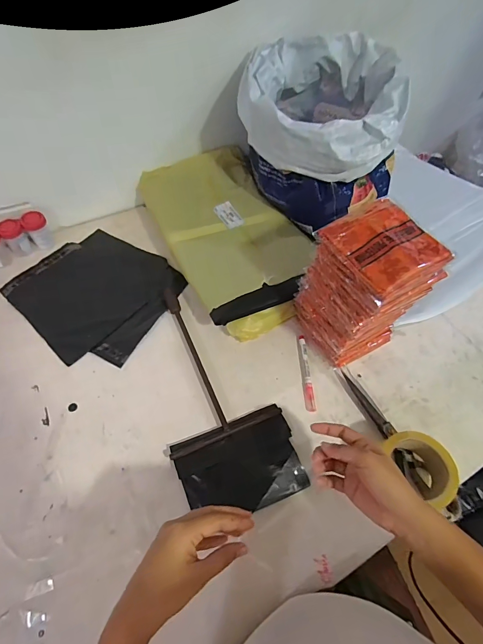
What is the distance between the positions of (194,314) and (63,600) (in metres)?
0.449

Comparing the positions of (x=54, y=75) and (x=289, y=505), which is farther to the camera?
(x=54, y=75)

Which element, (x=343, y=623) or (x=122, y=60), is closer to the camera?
(x=343, y=623)

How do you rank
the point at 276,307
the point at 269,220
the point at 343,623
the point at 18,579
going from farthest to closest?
the point at 269,220 > the point at 276,307 > the point at 18,579 > the point at 343,623

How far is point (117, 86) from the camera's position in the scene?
2.281 feet

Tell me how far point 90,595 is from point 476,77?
164.5 cm

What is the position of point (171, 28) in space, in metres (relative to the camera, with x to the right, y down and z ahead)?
(-0.134, -0.566, 0.664)

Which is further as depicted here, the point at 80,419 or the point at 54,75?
the point at 54,75

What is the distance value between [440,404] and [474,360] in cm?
12.4

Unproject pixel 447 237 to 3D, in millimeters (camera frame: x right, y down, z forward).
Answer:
(489, -202, 818)

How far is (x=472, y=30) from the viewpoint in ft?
3.581

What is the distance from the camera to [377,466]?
0.373m

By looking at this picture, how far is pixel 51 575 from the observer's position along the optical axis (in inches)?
16.99

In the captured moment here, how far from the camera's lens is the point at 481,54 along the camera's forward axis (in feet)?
3.579

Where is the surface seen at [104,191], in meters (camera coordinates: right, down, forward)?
(-0.305, -0.292, 0.767)

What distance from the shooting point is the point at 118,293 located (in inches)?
26.84

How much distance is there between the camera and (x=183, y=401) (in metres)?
0.564

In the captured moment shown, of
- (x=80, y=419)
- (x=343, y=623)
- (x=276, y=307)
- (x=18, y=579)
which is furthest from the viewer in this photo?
(x=276, y=307)

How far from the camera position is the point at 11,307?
2.120 feet

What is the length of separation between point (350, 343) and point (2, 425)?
55.2 centimetres

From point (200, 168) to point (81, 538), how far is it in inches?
28.76

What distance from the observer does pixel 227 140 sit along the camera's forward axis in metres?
0.777

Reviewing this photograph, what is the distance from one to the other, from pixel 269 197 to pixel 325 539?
2.012 ft
